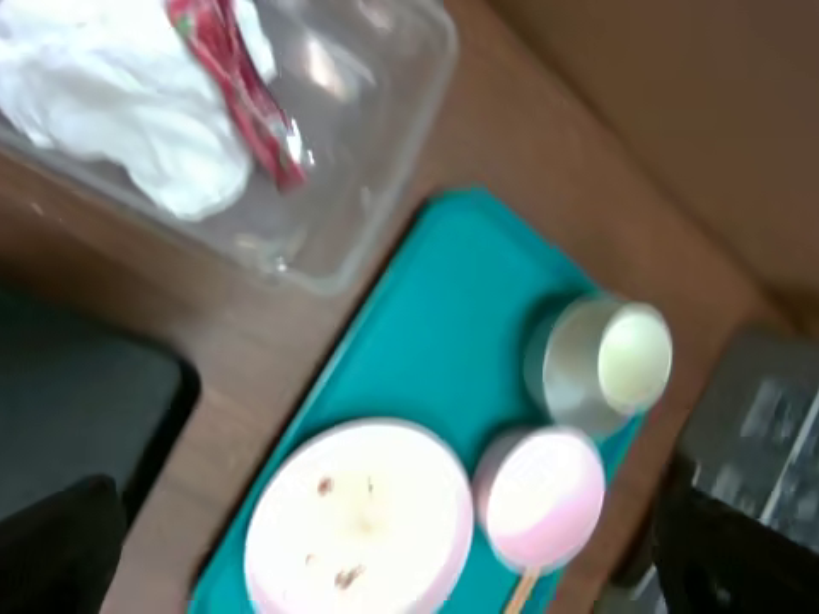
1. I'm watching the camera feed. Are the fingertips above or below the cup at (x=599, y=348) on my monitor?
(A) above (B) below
(B)
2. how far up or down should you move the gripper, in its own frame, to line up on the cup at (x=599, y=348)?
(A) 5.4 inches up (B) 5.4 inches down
(B)
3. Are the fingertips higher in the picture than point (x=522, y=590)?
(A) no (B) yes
(B)
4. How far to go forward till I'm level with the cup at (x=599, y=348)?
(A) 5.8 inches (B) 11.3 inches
(B)
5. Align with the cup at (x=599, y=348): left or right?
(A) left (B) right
(B)
